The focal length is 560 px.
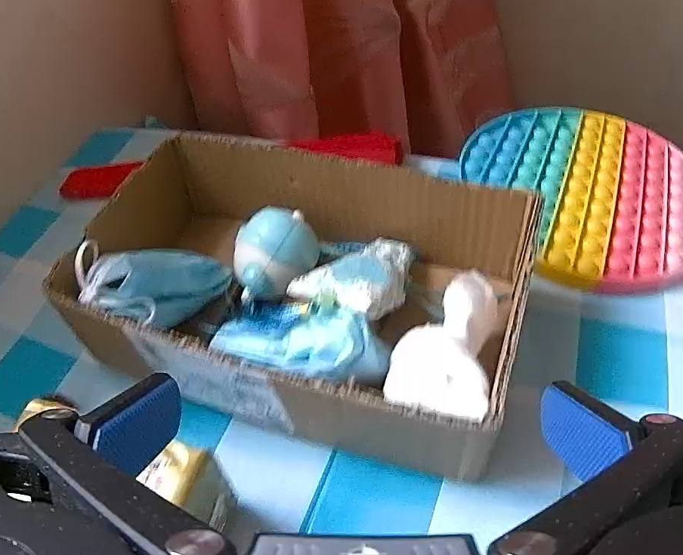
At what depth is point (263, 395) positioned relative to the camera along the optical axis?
0.778 ft

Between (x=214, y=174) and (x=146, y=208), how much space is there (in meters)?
0.05

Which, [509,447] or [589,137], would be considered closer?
[509,447]

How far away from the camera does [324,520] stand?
0.24 m

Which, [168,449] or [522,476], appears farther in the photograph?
[522,476]

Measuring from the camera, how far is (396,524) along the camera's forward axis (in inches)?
9.23

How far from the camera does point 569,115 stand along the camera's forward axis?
0.43m

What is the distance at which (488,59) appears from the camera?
906 millimetres

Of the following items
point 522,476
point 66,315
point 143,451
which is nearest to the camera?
point 143,451

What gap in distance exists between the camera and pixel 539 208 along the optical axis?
0.867ft

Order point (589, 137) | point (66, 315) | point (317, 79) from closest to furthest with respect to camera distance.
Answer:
point (66, 315) < point (589, 137) < point (317, 79)

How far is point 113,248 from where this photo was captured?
303 millimetres

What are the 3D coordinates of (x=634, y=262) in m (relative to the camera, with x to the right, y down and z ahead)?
(0.180, -0.008, 0.314)

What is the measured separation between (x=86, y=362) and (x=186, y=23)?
0.40m

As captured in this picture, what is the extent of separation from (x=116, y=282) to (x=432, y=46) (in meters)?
0.55

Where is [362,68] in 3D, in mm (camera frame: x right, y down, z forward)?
(21, -219, 560)

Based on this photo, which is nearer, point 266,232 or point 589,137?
point 266,232

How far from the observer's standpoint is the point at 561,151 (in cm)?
39.5

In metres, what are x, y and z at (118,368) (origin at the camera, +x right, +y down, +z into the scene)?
(-0.125, 0.051, 0.295)

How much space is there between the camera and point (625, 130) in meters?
0.41

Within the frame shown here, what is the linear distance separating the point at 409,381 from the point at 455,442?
38 millimetres

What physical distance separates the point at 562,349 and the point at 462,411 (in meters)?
0.11

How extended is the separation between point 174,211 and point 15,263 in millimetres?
150
